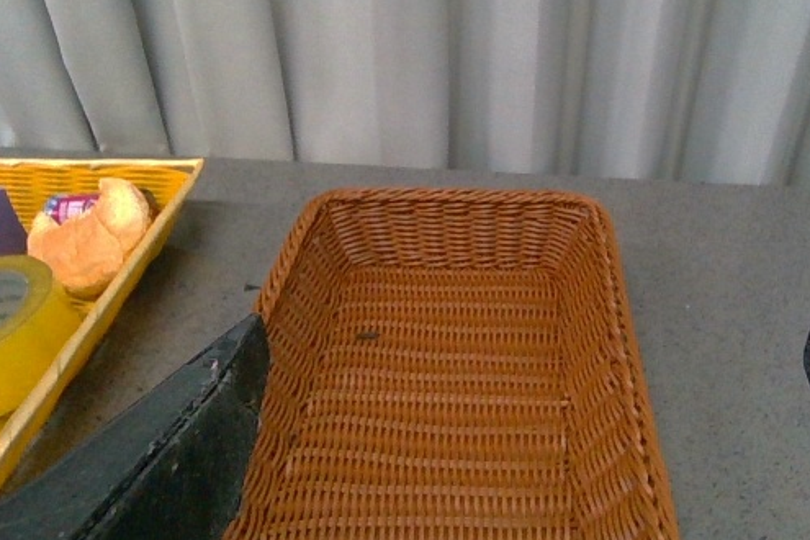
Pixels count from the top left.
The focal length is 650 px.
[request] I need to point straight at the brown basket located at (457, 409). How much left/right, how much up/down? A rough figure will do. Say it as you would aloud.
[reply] Seventeen millimetres to the left, two hundred sixty-four millimetres down.
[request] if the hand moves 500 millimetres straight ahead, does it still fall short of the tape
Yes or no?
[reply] No.
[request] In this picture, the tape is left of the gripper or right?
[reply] Left.
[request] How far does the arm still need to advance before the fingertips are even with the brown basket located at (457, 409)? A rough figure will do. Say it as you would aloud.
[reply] Two hundred thirteen millimetres.
